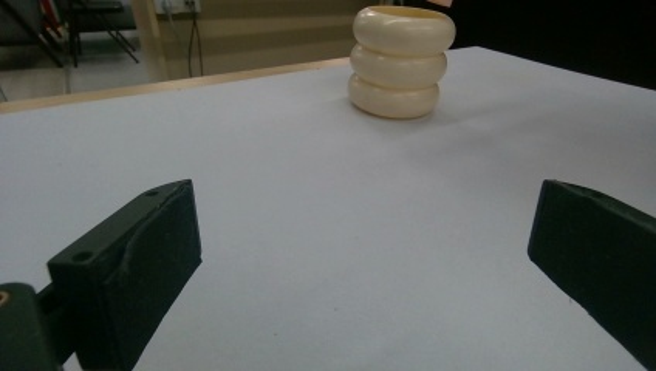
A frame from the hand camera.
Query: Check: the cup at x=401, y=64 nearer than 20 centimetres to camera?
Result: no
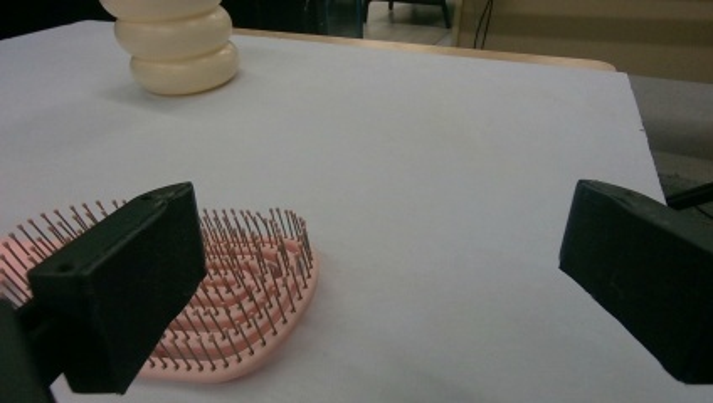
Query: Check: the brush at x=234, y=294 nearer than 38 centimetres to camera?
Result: yes
